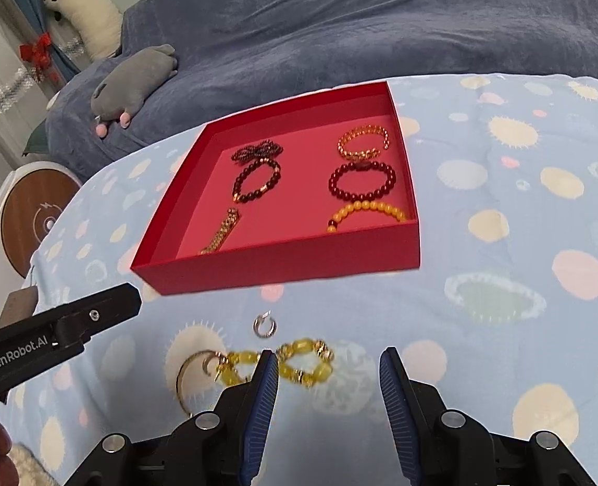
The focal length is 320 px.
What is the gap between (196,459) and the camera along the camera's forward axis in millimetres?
59

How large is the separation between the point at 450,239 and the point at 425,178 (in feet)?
0.253

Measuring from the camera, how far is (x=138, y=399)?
0.227 meters

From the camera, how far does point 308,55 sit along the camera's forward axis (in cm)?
81.8

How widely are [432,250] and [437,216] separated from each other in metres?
0.036

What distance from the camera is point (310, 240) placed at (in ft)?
0.685

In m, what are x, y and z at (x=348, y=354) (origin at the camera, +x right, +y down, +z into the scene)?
(0.031, 0.072, 0.198)

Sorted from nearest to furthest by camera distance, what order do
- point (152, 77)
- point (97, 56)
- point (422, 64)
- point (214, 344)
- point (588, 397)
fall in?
point (588, 397)
point (214, 344)
point (422, 64)
point (152, 77)
point (97, 56)

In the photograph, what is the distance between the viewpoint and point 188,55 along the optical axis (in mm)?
1221

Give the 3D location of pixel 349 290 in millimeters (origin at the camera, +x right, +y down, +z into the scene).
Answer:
(36, 34, 230)

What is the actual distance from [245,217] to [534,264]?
0.867 ft

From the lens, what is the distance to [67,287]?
384 millimetres

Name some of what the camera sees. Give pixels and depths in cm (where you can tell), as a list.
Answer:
- small silver ring (265, 326)
- red tray (274, 269): 23.9 cm
- yellow bead bracelet (300, 362)
- gold bangle (191, 373)

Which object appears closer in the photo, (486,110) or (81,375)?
(81,375)

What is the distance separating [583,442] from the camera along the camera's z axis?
10.4 cm

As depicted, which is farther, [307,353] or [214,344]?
[214,344]

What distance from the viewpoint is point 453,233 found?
23.2 centimetres

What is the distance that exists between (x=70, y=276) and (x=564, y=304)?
0.580 metres
